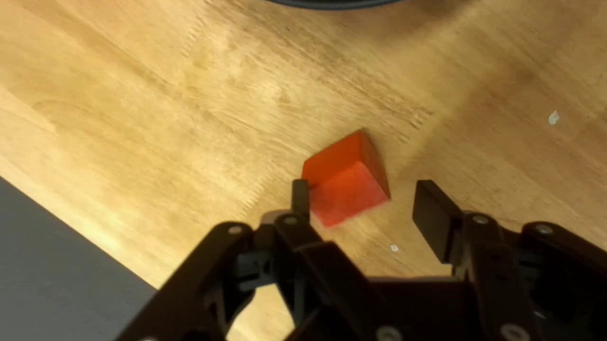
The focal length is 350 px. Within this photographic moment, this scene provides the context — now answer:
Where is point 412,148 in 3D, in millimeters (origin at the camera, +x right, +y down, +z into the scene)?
(59, -13, 191)

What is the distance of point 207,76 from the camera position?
0.674 ft

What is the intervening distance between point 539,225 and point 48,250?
357 mm

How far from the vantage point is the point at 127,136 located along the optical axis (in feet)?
0.76

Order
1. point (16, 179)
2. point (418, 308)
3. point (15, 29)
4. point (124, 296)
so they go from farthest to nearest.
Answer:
point (124, 296) > point (16, 179) > point (15, 29) > point (418, 308)

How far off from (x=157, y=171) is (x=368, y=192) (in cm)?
14.8

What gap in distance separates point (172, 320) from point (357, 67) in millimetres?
150

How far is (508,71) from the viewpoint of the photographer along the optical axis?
0.17 meters

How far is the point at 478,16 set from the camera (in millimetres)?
165

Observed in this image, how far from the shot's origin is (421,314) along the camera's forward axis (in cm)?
8.4

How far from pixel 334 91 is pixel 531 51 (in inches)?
3.76

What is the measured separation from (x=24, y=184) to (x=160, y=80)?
0.15m

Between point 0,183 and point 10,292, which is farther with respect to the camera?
point 10,292

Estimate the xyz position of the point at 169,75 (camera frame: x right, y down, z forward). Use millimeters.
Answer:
(-82, -59, 211)

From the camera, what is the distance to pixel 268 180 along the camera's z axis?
8.59 inches

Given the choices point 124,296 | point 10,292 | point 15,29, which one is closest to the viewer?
point 15,29

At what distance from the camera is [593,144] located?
0.17 meters

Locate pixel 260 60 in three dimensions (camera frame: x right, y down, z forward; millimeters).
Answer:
(-25, -63, 196)

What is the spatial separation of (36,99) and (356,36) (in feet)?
0.72

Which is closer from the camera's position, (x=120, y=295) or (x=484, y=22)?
(x=484, y=22)

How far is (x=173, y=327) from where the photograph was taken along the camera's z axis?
0.253ft

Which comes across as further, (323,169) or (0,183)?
(0,183)

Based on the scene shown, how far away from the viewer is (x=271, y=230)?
122 mm
